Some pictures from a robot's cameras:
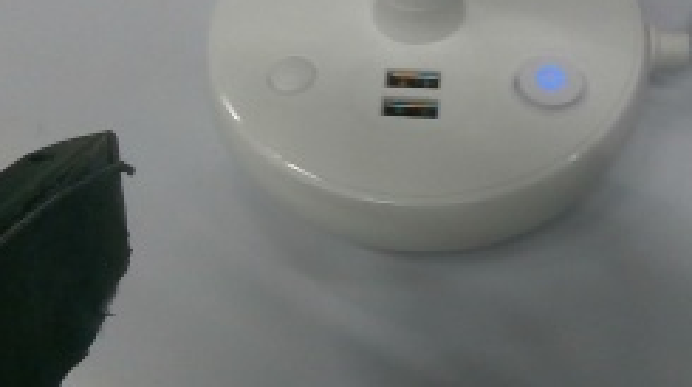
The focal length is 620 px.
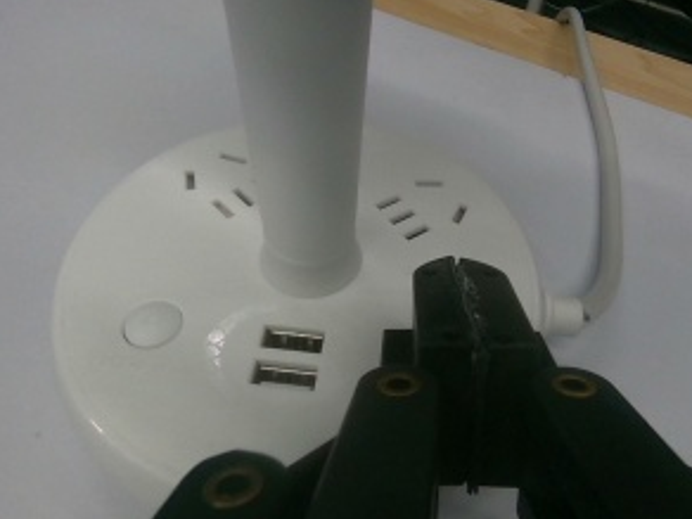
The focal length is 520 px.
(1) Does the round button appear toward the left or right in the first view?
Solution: Right
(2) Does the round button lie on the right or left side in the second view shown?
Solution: Left
